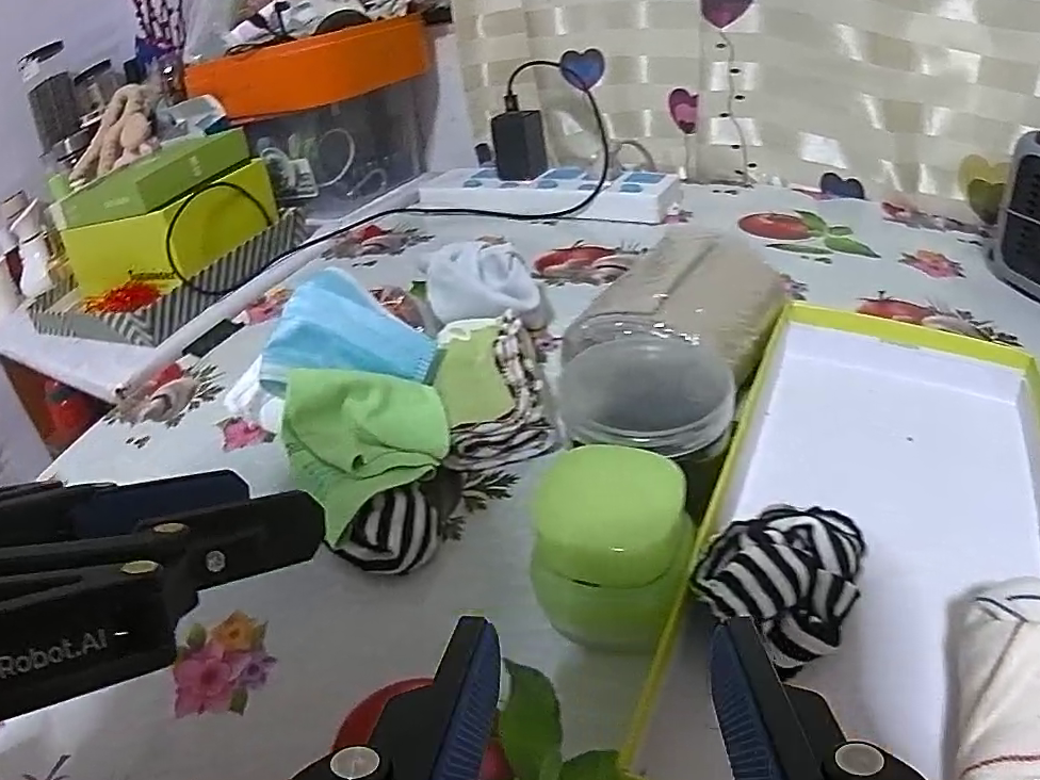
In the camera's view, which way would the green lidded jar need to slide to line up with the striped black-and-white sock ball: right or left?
right
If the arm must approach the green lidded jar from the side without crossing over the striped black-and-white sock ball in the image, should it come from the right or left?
left
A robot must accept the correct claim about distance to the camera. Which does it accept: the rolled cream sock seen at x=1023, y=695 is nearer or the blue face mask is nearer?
the rolled cream sock is nearer
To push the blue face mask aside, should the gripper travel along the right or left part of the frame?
left
